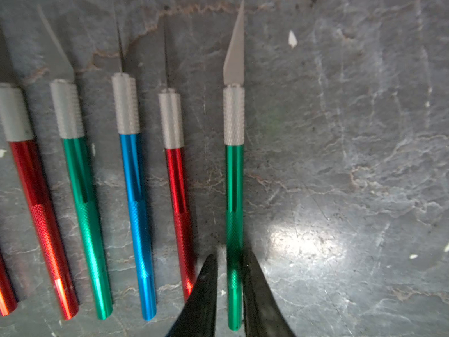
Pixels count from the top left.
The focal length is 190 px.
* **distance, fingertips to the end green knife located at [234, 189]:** 4.2 centimeters
